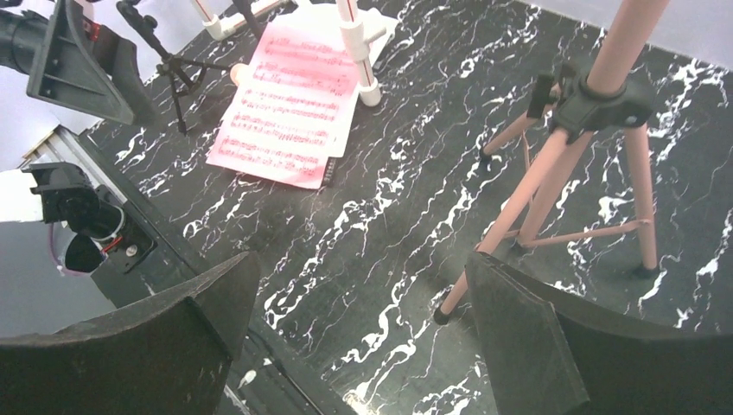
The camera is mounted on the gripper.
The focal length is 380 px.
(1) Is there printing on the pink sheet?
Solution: Yes, rows of red markings.
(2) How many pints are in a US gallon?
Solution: There are 8 pints in a US gallon.
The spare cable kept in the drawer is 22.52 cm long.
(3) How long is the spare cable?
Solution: 22.52 cm
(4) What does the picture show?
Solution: A dark, white-veined marble-look surface holds a pinkish stand with several legs, a pink printed sheet and some white poles, with dark gripper fingers in front.
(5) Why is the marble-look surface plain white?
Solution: It isn't; it's dark with white veins.
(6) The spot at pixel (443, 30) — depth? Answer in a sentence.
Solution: It's 68.7cm away.
